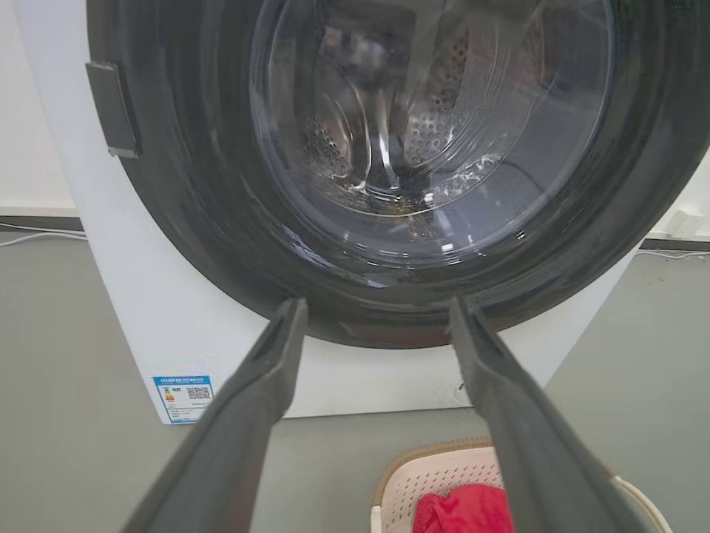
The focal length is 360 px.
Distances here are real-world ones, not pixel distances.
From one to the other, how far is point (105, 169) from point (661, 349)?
3.097 ft

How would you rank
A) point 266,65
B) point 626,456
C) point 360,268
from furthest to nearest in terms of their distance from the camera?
point 626,456 → point 360,268 → point 266,65

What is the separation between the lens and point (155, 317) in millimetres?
384

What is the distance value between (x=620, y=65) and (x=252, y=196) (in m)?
0.323

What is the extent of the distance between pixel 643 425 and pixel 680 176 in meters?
0.469

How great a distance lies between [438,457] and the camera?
39.2 centimetres

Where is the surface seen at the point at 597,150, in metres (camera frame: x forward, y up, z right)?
(0.311, 0.107, 0.225)

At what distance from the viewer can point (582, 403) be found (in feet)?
1.921

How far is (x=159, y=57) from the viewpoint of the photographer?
22.6 cm

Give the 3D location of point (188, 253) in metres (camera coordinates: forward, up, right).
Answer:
(0.309, 0.011, -0.137)

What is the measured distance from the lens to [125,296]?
0.365m

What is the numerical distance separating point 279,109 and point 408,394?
1.339 ft

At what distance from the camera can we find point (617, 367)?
2.114 feet

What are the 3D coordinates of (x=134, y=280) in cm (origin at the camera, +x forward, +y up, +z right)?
(35.5, -1.4, -20.8)

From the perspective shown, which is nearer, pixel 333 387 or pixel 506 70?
pixel 506 70

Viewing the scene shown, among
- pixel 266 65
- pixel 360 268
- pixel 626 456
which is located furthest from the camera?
pixel 626 456

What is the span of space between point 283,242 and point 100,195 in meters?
0.150

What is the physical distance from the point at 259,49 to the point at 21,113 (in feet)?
3.098

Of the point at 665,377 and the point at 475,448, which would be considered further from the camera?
the point at 665,377

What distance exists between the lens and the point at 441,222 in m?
0.369

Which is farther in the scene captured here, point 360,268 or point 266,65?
point 360,268

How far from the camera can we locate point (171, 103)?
244mm

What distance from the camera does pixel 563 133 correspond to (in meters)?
0.320
